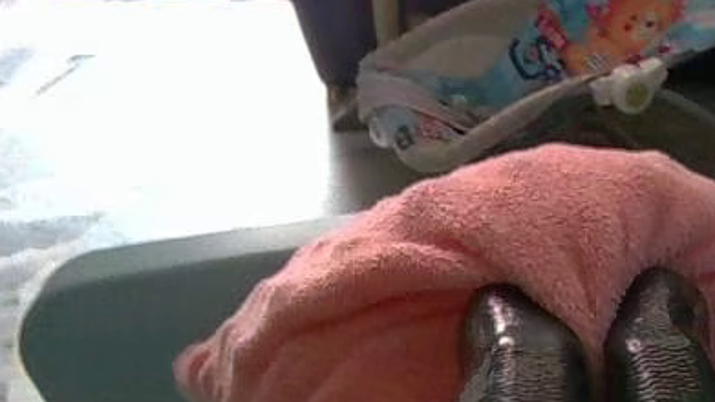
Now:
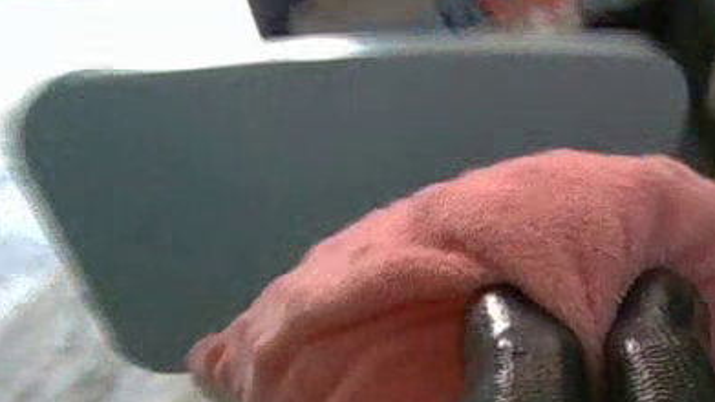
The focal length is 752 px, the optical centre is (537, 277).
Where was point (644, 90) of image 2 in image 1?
out of view
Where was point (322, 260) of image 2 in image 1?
moved
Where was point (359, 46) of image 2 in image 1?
hidden
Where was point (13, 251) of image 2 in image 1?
hidden
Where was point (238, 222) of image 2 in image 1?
out of view
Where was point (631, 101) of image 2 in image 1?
out of view
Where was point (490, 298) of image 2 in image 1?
moved
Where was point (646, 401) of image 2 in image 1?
on the gripper
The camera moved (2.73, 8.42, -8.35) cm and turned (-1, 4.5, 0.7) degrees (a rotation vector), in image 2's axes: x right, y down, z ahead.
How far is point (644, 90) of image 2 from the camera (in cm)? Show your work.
In image 1: out of view, so can't triangulate
Depth by eye ≈ 41.3 cm
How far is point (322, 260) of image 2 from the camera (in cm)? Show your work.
In image 1: it moved, so can't triangulate
Depth by eye ≈ 12.3 cm
